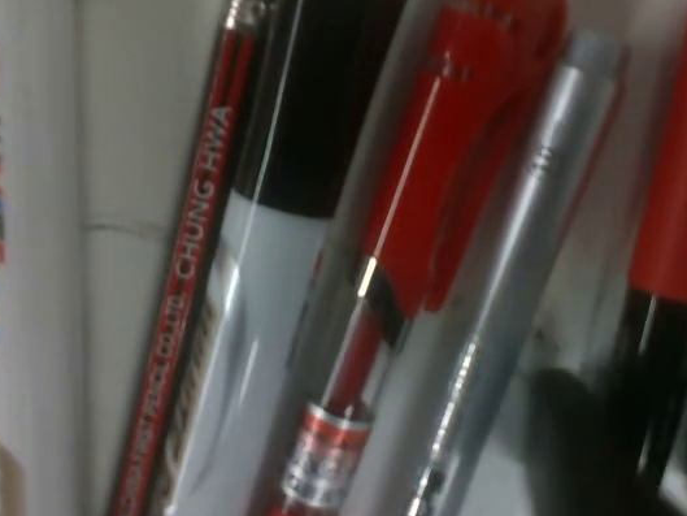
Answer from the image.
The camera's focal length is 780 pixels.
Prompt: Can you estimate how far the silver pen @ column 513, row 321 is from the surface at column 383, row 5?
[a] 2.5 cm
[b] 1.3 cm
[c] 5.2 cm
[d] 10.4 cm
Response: [c] 5.2 cm

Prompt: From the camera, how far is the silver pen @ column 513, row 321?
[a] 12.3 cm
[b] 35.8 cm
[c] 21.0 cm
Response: [a] 12.3 cm

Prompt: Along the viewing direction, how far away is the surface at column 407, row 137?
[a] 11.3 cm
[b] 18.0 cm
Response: [a] 11.3 cm

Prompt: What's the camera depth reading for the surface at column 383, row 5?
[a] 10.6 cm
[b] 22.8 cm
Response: [a] 10.6 cm

